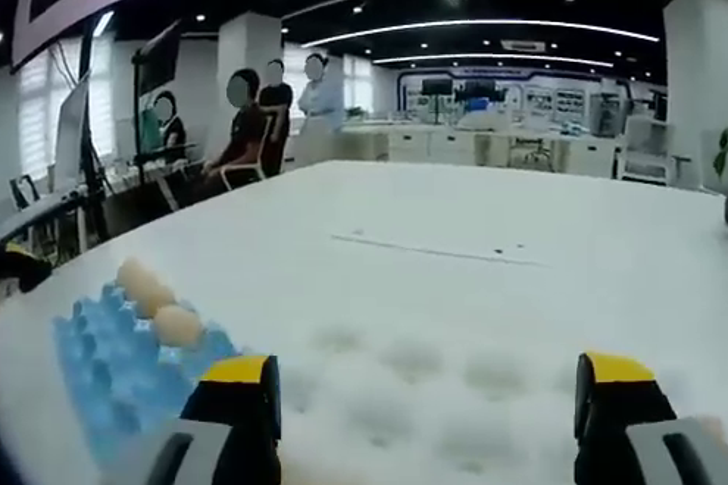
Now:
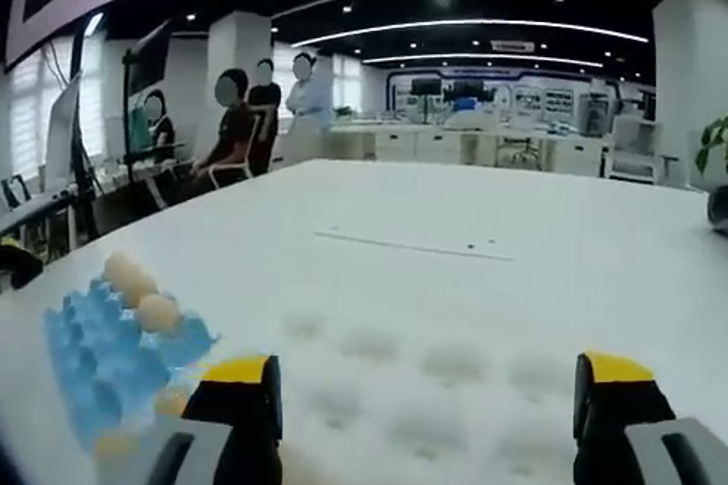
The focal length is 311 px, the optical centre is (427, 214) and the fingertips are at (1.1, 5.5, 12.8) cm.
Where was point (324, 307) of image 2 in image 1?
[344, 315]
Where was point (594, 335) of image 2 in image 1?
[612, 339]
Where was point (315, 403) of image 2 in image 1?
[336, 413]
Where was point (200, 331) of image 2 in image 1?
[224, 345]
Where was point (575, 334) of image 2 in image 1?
[590, 337]
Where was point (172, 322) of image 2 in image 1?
[194, 336]
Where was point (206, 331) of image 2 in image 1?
[230, 344]
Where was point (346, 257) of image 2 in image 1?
[366, 263]
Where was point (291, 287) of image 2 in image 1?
[313, 294]
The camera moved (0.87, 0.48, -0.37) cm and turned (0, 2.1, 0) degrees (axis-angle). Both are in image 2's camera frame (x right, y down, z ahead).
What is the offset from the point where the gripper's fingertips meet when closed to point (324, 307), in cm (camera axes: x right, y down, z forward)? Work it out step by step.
Match in image 1: (344, 315)
Lens distortion: small
Corrected for the turn = (344, 315) rotated by (0, -2.1, 0) degrees = (332, 316)
Shift in y = 316 - 307 = 9 px, too small to triangulate
Depth ≈ 26.3 cm
Right of the camera ≈ -9.4 cm
Down from the camera ≈ 8.6 cm
From the fingertips = (right, down, depth) - fingertips = (-9.4, 8.6, 26.3) - (1.1, 5.5, 12.8) = (-10.5, 3.1, 13.5) cm
Between the fingers? no
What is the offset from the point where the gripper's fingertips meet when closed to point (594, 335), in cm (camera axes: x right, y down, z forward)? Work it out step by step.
Match in image 1: (612, 339)
Lens distortion: too large to triangulate
Depth ≈ 21.8 cm
Right of the camera ≈ 14.0 cm
Down from the camera ≈ 10.2 cm
From the fingertips = (right, down, depth) - fingertips = (14.0, 10.2, 21.8) - (1.1, 5.5, 12.8) = (12.9, 4.7, 9.0) cm
Between the fingers? no
